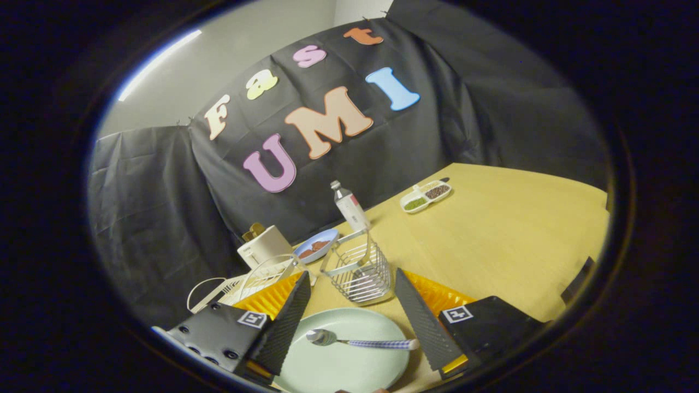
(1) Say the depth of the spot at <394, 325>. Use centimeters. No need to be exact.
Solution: It's 16 cm away.
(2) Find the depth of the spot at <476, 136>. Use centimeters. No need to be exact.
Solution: It's 63 cm away.
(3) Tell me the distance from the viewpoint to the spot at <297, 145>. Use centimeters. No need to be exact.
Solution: 85 cm.
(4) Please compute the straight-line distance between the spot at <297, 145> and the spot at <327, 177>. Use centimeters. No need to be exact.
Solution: About 25 cm, straight-line.
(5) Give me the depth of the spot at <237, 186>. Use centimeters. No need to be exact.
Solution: 96 cm, roughly.
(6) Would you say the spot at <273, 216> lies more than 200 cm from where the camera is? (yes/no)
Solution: no
